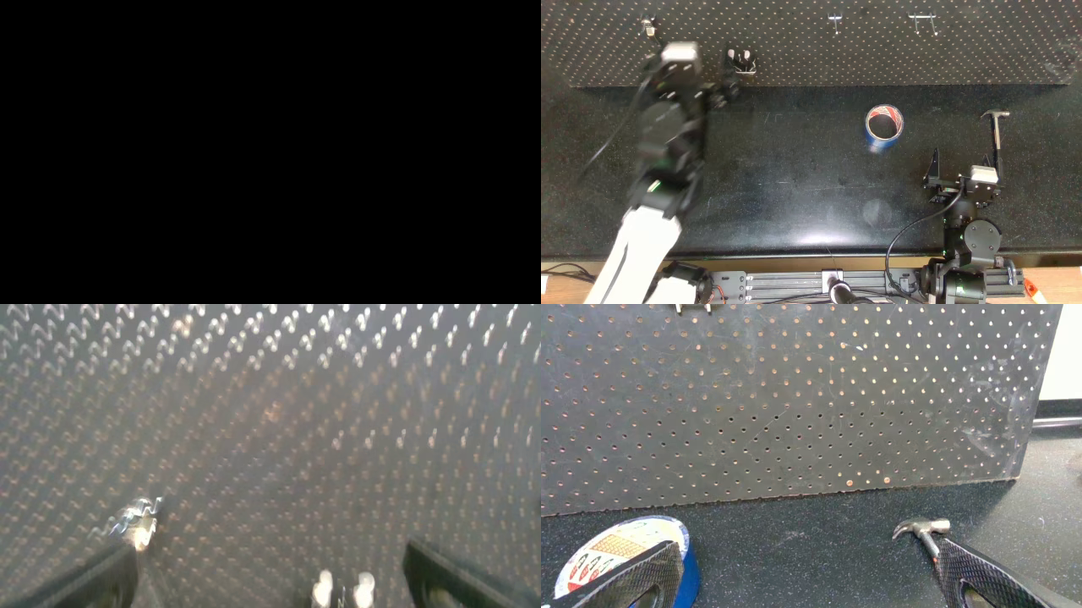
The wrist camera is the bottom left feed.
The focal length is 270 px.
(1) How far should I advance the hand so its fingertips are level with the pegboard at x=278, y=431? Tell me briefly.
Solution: 133 millimeters in the pointing direction.
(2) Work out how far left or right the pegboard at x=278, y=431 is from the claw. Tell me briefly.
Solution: That's 3 millimeters right.
